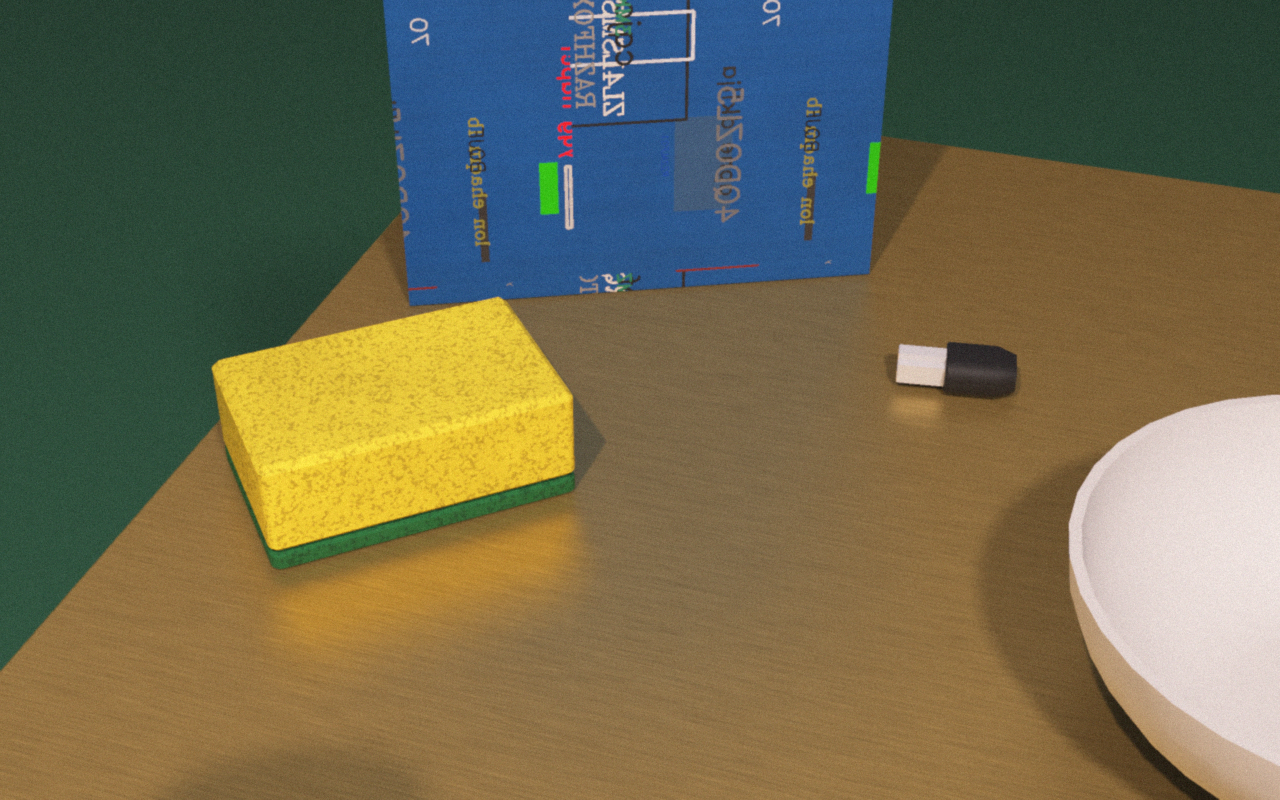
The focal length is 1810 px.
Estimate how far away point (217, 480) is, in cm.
53.3
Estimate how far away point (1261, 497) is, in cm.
48.7
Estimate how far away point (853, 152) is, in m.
0.60
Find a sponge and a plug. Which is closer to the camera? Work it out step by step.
Sponge: at (394, 430), depth ≈ 49.3 cm
Plug: at (960, 368), depth ≈ 56.1 cm
Compare the depths: 49.3 < 56.1
Closer to the camera: sponge
